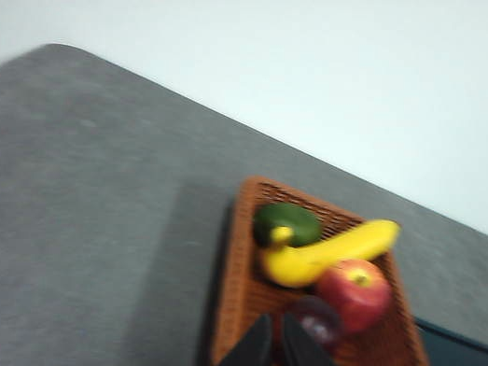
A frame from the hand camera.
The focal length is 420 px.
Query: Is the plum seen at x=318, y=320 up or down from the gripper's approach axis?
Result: Down.
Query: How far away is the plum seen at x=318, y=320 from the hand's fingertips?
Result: About 22.8 cm.
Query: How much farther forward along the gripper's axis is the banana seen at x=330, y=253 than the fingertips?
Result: About 30.2 cm.
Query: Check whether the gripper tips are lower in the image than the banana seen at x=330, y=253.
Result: Yes.
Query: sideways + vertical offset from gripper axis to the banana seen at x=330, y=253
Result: Right: 5.6 cm, down: 11.3 cm.
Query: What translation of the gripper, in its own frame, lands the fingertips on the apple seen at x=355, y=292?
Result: Right: 7.2 cm, down: 12.5 cm, forward: 24.0 cm.
